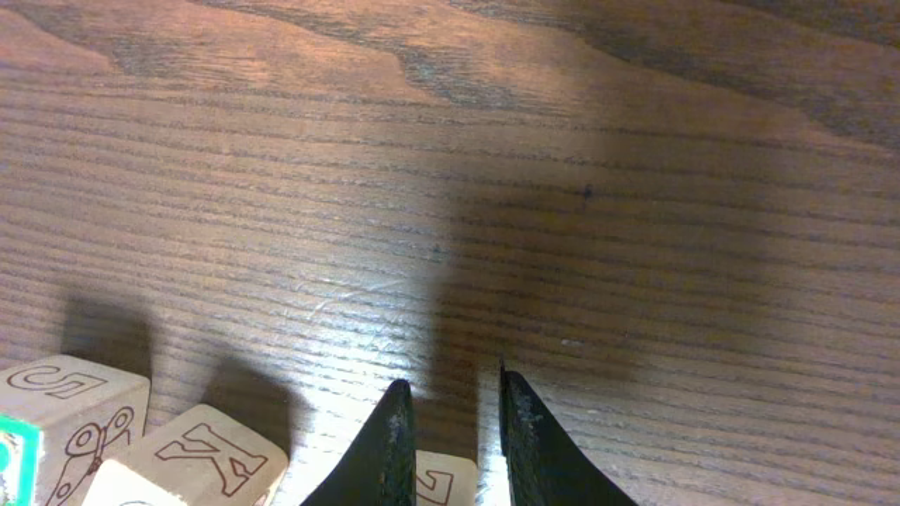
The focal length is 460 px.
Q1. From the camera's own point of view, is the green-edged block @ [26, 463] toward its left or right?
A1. Left

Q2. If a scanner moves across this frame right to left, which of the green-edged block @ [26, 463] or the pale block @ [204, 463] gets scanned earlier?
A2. The pale block

